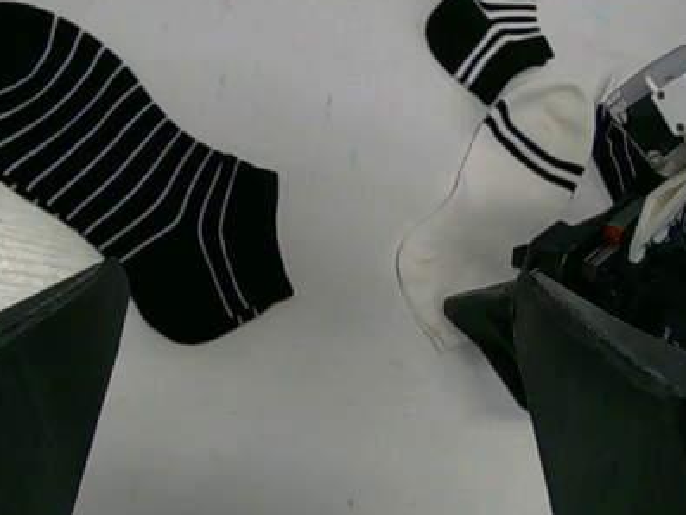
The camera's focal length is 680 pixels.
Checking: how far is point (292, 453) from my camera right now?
Point (292, 453) lies at roughly 359 millimetres from the camera.
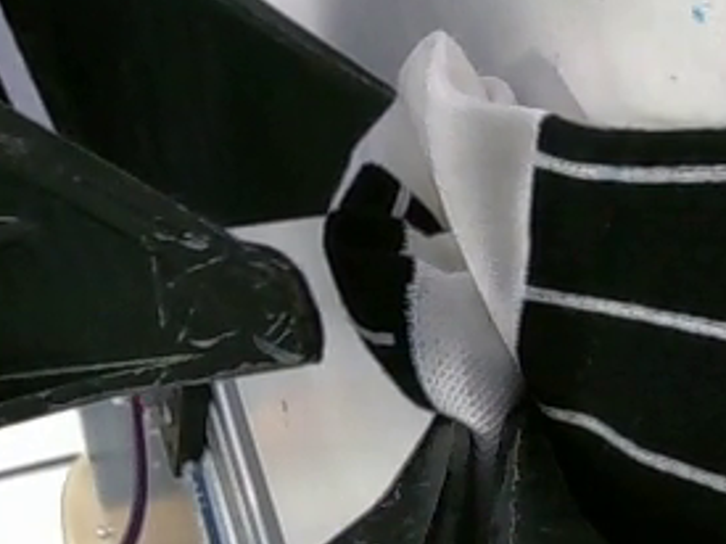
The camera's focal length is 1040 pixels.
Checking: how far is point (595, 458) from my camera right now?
Point (595, 458) lies at roughly 123 millimetres from the camera.
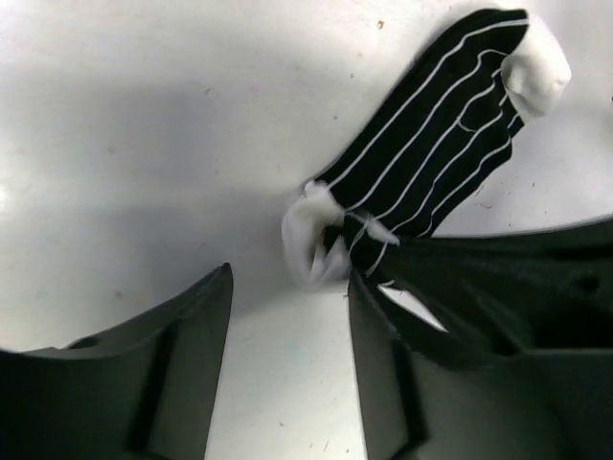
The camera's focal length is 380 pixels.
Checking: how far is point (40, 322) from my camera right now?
Point (40, 322) lies at roughly 123 millimetres from the camera.
